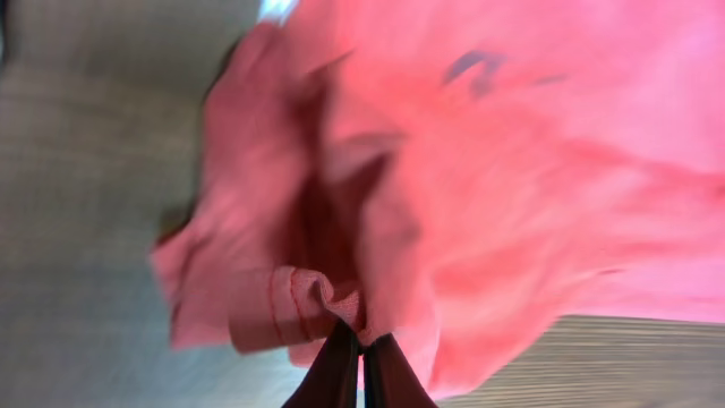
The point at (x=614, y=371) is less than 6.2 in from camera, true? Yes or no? No
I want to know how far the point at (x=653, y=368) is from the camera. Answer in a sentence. Looking through the camera, the point at (x=653, y=368) is about 10.3 in away.
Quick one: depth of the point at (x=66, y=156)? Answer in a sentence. The estimated depth of the point at (x=66, y=156) from the camera is 5.4 in.
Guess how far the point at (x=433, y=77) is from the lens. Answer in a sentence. Looking through the camera, the point at (x=433, y=77) is about 6.6 in away.
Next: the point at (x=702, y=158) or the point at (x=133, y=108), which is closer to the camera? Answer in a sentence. Between the point at (x=702, y=158) and the point at (x=133, y=108), the one closer to the camera is the point at (x=133, y=108).
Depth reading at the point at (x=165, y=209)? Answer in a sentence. The point at (x=165, y=209) lies at roughly 5.9 in from the camera.
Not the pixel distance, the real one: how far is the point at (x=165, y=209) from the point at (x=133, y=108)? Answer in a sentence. The Euclidean distance from the point at (x=165, y=209) to the point at (x=133, y=108) measures 1.6 in.
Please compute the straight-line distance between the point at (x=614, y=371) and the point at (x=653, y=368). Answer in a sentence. distance from the point at (x=614, y=371) to the point at (x=653, y=368) is roughly 1.4 in
